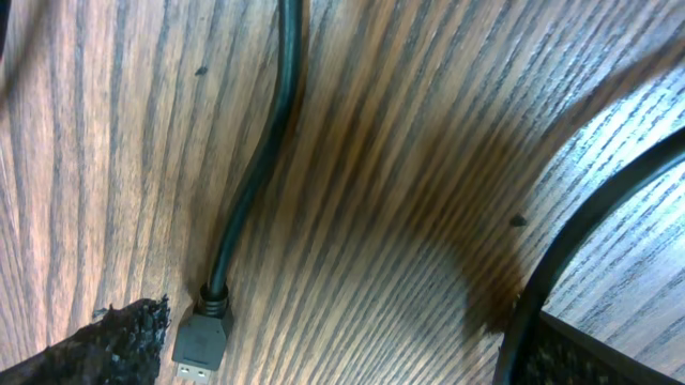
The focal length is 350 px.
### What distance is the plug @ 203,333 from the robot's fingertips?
around 5 cm

